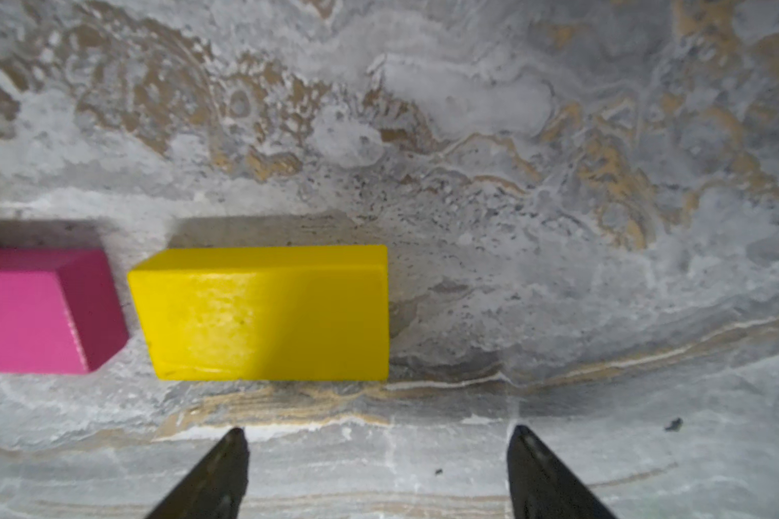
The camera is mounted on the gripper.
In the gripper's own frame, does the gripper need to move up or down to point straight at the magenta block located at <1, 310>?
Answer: up
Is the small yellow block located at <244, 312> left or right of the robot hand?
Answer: left
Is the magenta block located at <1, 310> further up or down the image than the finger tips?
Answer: up
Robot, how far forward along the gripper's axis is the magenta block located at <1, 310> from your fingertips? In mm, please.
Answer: 7 millimetres
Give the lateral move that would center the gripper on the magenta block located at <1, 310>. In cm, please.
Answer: left: 9.5 centimetres
